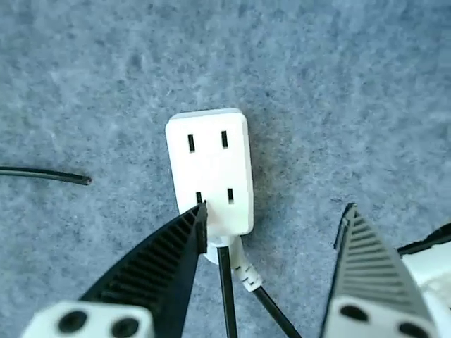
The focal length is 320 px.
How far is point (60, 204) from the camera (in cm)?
14.6
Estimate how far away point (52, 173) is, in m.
0.14
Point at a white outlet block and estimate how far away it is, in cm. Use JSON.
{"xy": [207, 140], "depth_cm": 12.3}
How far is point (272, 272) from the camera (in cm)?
17.2
